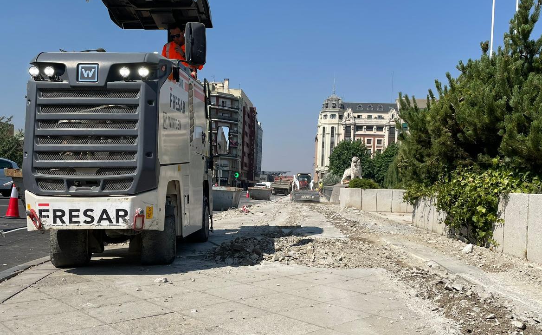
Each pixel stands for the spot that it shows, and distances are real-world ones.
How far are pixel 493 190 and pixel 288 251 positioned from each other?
3908mm

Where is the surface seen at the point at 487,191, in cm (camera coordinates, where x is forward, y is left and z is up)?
(931, -403, -45)

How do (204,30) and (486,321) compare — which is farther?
(204,30)

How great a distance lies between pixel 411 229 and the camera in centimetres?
1368

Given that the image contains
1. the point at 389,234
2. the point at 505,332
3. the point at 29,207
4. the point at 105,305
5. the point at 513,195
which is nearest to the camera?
the point at 505,332

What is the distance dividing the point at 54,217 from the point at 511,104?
300 inches

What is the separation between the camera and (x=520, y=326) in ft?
14.7

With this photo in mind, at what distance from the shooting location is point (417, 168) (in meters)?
13.4

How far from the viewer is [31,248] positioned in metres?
9.56

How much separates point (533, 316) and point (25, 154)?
6.22 meters

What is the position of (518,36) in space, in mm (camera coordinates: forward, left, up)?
(9836, -4868, 2563)

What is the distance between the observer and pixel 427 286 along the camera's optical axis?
626cm

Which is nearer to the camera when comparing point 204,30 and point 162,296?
point 162,296

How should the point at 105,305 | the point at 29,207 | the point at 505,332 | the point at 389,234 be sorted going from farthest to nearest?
the point at 389,234, the point at 29,207, the point at 105,305, the point at 505,332

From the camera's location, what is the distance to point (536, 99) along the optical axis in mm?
8489

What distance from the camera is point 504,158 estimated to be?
9.55 m

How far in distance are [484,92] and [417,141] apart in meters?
3.87

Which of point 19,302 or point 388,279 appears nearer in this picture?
point 19,302

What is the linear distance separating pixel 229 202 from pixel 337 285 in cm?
1893

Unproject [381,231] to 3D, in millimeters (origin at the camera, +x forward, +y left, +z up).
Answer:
(13418, -2961, -1701)

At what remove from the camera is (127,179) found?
6.52 metres

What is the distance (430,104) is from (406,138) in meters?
1.19

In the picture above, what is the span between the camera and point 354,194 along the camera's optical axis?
82.3ft
